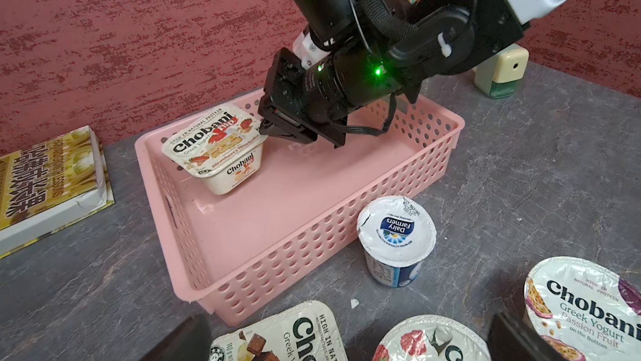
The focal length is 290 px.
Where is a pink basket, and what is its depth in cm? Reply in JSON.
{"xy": [297, 246], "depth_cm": 28.4}
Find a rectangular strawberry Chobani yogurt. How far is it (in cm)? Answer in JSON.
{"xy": [217, 148], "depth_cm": 37.2}
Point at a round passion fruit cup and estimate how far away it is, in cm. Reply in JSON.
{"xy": [598, 326], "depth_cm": 21.7}
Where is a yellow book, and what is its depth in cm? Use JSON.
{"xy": [14, 192], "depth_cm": 38.2}
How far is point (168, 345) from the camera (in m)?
0.077
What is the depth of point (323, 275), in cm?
31.5
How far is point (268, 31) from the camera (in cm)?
60.1
